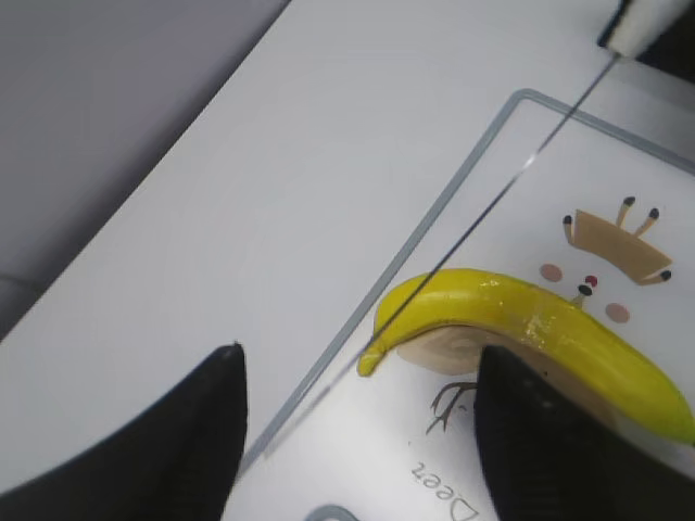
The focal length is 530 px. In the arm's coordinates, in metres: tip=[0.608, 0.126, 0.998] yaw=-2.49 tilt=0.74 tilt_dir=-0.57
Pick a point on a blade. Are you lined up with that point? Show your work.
Blade: pixel (274, 445)
Where the gripper would land, going straight down: (462, 414)
Offset right in the picture ≈ -0.121 m
Offset up in the picture ≈ -0.021 m
Picture right, in the arm's axes = (cos(yaw), sin(yaw)) = (cos(-2.49), sin(-2.49)) = (-0.795, -0.606)
Picture up, in the arm's axes = (-sin(yaw), cos(yaw)) = (0.606, -0.795)
Move = offset right × picture right + offset up × picture up = -0.121 × (-0.795, -0.606) + (-0.021) × (0.606, -0.795) = (0.083, 0.090) m
Target = tip + move = (0.608, 0.126) + (0.083, 0.090) = (0.691, 0.216) m
Distance to move = √(0.083² + 0.090²) = 0.122 m
Lined up (within 0.02 m)? 0.122 ≥ 0.02, so no
